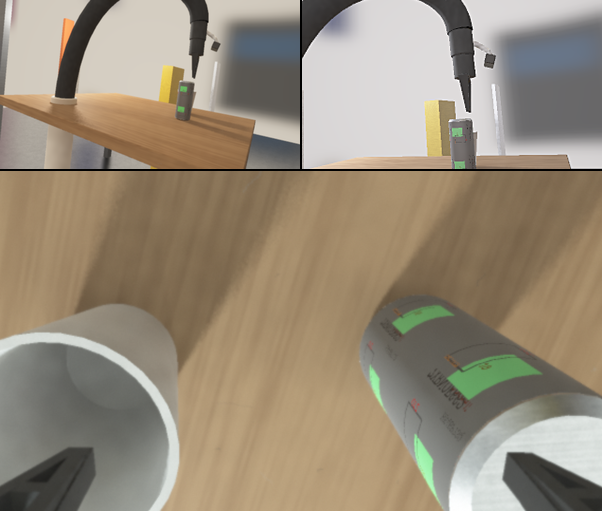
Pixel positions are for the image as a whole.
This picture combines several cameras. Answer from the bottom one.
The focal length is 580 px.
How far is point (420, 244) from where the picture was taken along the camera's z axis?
265 mm

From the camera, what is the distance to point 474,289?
0.896 feet

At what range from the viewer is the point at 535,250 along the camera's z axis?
27.1 cm

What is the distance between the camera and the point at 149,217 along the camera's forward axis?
25.1cm

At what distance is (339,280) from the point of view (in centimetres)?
26.6

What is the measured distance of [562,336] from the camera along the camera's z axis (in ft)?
0.93

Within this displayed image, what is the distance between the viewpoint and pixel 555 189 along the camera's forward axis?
0.26 meters

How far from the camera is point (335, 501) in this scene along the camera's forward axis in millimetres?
297

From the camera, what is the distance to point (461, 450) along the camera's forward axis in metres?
0.15
